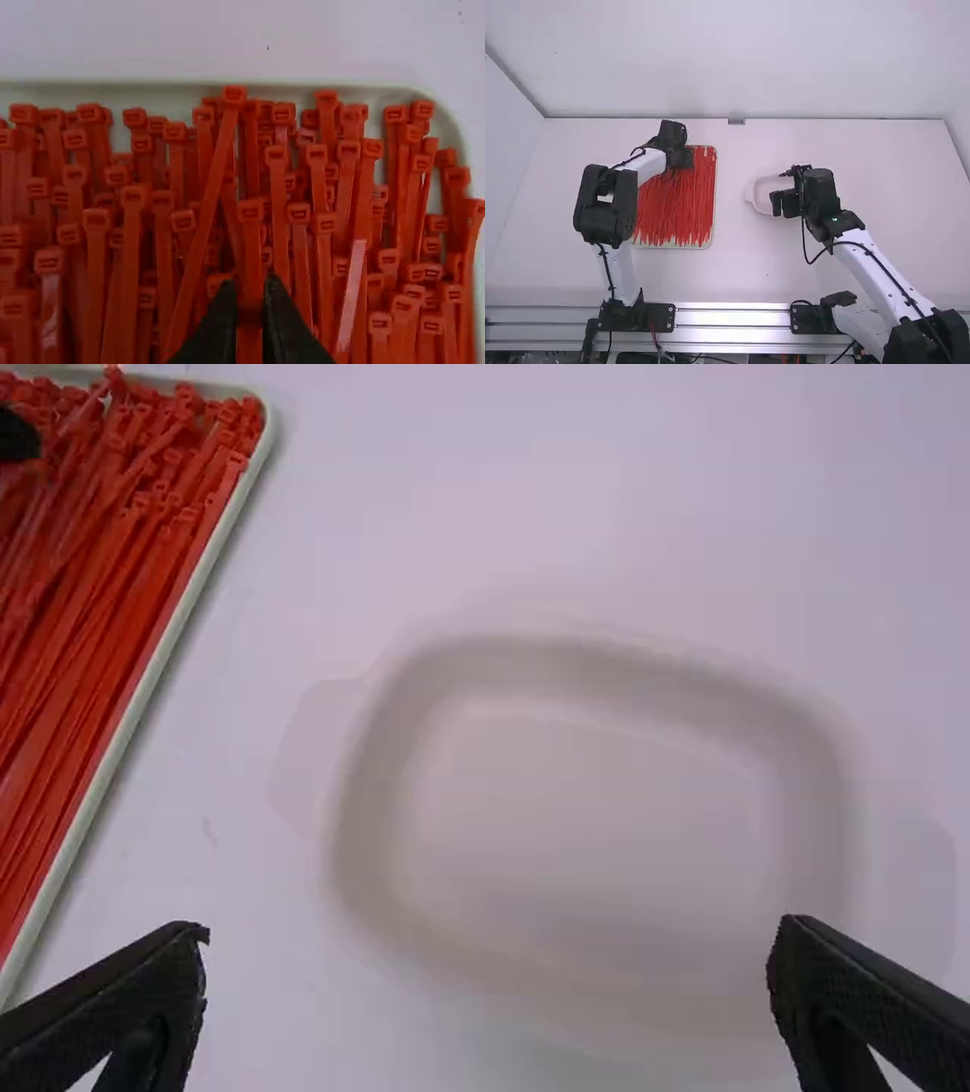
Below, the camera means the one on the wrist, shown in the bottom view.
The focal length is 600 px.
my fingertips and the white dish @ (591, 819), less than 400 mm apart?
Yes
